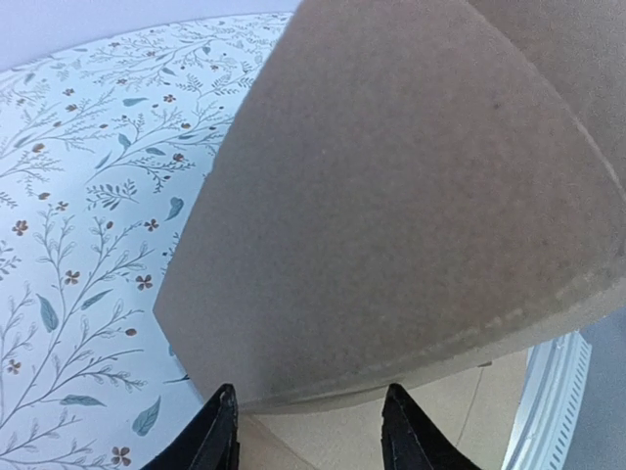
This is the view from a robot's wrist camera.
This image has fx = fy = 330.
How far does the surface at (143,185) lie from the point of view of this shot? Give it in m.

about 0.289 metres

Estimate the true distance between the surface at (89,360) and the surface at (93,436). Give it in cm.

about 5.4 centimetres

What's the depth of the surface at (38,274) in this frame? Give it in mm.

about 207 millimetres

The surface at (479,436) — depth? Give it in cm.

about 22.7 centimetres

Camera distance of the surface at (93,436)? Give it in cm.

about 16.1 centimetres

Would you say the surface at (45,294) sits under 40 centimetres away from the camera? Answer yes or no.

yes

